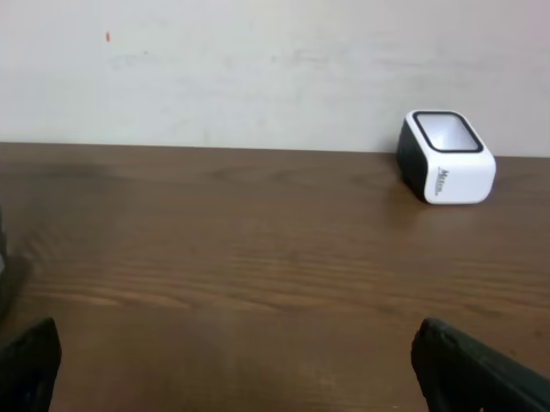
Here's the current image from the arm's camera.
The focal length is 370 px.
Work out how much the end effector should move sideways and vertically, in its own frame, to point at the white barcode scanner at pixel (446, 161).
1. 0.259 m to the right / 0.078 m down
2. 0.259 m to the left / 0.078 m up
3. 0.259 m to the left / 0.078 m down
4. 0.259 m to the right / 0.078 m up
1.
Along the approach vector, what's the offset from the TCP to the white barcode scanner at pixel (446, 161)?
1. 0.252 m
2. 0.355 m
2.
